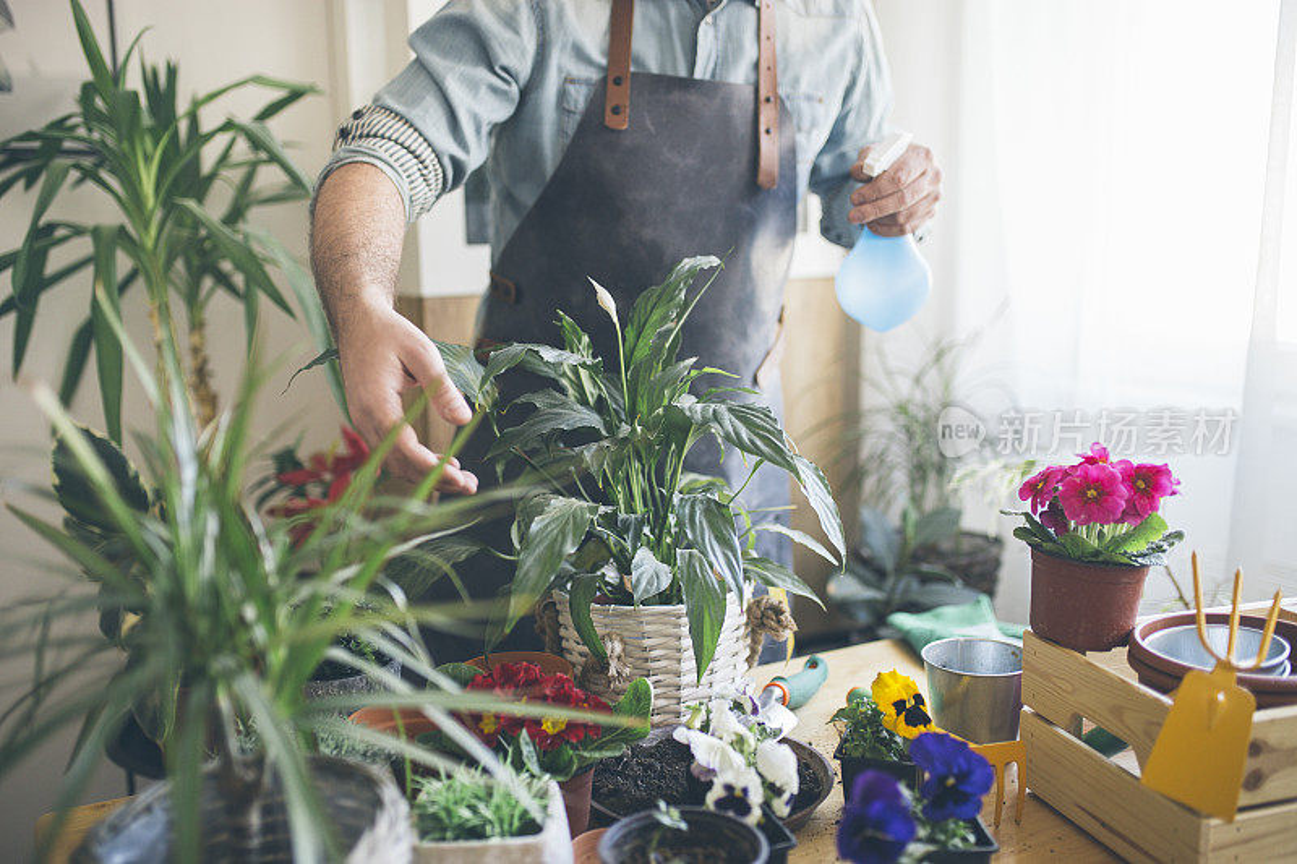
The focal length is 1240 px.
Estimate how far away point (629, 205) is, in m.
1.57
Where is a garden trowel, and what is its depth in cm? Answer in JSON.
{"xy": [1208, 722], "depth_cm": 98.1}
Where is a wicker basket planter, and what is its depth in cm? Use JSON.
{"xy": [657, 654], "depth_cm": 116.9}
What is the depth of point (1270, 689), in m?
1.02
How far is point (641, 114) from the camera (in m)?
1.56
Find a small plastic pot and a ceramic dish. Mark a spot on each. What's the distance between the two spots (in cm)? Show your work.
Small plastic pot: pixel (688, 842), depth: about 94.9 cm
Ceramic dish: pixel (1218, 641), depth: about 110.8 cm
Gap across the image: about 49.6 cm
Depth gap = 110.8 - 94.9 = 15.9 cm
Distance = sqrt(gap across the image^2 + depth gap^2) = sqrt(49.6^2 + 15.9^2) = 52.1 cm
